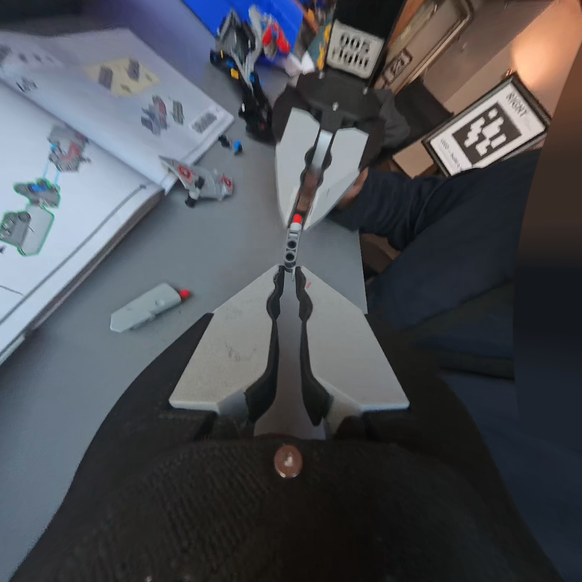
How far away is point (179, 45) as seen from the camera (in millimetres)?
316

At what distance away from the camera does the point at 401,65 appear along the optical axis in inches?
116.30

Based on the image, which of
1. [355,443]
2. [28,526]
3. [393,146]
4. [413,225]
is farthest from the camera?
[393,146]

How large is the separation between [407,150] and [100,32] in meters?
5.772

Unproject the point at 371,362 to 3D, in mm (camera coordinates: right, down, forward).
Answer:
(25, 22, 76)

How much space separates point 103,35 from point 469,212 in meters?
0.422

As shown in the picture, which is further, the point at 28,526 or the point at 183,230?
the point at 183,230

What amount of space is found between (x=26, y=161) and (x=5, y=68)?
0.085 meters

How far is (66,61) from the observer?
0.597 ft

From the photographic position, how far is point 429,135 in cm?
95.8

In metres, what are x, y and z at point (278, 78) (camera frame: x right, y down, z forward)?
(-0.027, -0.453, 0.520)

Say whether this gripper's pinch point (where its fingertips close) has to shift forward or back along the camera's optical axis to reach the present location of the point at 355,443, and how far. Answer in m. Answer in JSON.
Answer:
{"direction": "back", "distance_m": 0.100}

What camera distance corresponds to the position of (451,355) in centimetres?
25.4

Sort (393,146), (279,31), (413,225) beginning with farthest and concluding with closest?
(393,146) > (413,225) > (279,31)

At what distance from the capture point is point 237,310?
0.097 meters

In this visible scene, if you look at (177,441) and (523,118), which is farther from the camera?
(523,118)

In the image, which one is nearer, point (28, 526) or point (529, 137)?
point (28, 526)

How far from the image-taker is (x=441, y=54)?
4.544 meters

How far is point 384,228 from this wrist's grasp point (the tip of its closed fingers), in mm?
327

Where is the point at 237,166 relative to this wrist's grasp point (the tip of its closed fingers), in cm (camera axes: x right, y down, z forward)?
(-5.8, -12.1, 11.3)

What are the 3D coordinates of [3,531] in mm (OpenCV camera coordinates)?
(-93, 78, 79)

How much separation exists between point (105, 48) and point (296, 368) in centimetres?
32.9

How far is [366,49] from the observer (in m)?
0.188

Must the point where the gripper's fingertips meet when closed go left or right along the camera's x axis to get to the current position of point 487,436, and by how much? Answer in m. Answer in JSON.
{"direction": "right", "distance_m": 0.170}

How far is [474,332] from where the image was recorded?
24.0 cm

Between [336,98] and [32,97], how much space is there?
0.669 feet
